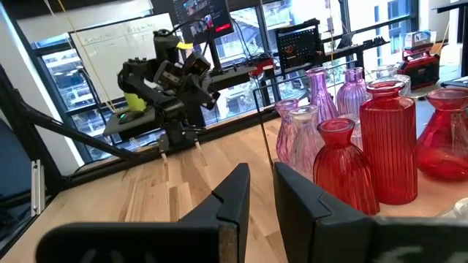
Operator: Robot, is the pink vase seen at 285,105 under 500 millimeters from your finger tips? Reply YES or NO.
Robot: YES
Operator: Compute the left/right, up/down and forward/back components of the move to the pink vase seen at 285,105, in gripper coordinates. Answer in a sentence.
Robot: In the end effector's frame, the offset from the fingertips to the pink vase seen at 285,105 is 59 millimeters to the right, 32 millimeters down and 248 millimeters forward.
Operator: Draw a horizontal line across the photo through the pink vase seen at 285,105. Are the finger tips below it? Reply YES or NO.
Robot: YES.
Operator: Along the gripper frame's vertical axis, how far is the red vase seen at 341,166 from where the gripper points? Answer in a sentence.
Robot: For the arm to point straight at the red vase seen at 341,166, its up/down shift in the gripper frame is 64 millimeters down.
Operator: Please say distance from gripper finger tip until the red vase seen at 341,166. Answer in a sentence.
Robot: The red vase seen at 341,166 is located 166 millimeters from the end effector's fingertips.
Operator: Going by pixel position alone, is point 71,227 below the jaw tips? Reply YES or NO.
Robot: YES.
